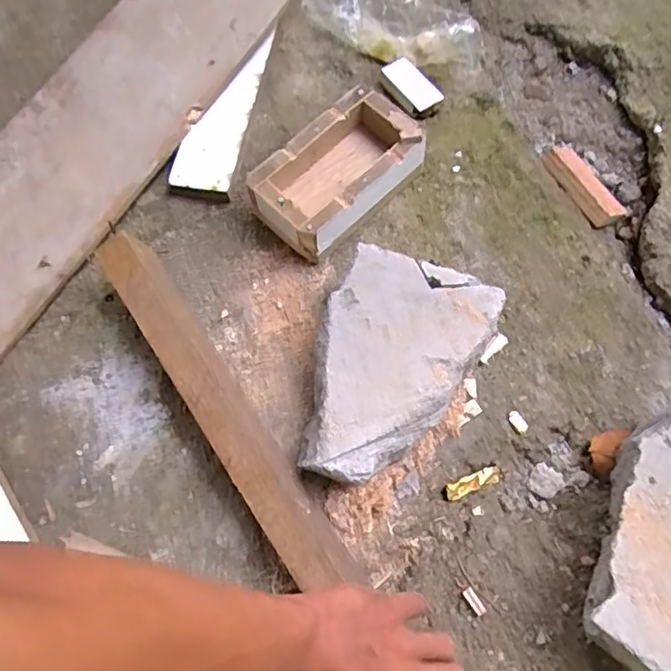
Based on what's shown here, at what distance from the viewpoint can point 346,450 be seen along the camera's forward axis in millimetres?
452

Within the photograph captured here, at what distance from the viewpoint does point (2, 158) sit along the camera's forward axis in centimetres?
60.7

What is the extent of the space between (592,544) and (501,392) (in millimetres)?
149

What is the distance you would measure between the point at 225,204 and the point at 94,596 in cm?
45.6

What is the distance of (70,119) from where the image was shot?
0.621m

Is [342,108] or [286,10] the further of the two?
[286,10]

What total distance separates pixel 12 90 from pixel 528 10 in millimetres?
636

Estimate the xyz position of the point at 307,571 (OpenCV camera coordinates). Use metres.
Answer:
(-0.022, 0.182, 0.445)

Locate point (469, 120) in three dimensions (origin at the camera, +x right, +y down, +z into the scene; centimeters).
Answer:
(15.2, -24.4, 65.7)

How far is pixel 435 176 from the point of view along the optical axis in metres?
0.627

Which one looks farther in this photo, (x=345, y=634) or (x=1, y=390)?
(x=1, y=390)

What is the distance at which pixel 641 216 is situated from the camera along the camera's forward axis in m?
0.634

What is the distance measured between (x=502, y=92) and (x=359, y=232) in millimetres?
291

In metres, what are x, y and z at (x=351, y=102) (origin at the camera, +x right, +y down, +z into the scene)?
(0.016, -0.242, 0.599)

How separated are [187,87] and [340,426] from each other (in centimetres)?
42.7

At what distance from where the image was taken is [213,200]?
24.02 inches

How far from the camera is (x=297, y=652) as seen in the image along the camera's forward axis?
37.6cm

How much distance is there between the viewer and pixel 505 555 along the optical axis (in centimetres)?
49.2

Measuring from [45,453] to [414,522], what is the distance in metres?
0.343

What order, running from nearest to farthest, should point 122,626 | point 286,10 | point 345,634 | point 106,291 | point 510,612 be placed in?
1. point 122,626
2. point 345,634
3. point 510,612
4. point 106,291
5. point 286,10

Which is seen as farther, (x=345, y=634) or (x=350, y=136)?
(x=350, y=136)

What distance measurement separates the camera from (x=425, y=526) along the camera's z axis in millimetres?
510

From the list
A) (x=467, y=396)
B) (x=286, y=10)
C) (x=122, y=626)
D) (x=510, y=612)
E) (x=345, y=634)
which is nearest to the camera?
(x=122, y=626)
